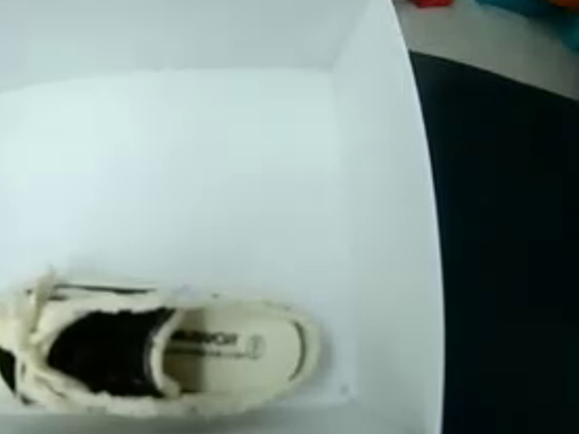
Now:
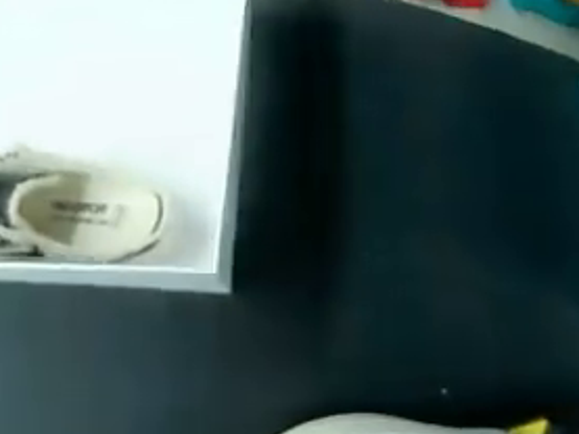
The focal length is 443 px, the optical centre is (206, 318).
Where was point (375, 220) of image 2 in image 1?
[469, 311]
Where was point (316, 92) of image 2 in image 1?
hidden
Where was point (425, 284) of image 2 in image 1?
[507, 362]
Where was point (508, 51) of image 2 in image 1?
[554, 114]
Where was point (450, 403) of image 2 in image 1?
out of view
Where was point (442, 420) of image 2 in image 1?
out of view
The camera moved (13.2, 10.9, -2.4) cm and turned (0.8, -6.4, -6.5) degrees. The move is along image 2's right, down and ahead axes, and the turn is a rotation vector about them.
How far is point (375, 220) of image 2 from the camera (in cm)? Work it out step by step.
Same point in image 1: (469, 311)
Lens distortion: too large to triangulate
Estimated depth ≈ 34.3 cm
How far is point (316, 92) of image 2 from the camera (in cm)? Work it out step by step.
Same point in image 1: hidden, so can't triangulate
Estimated depth ≈ 34.8 cm
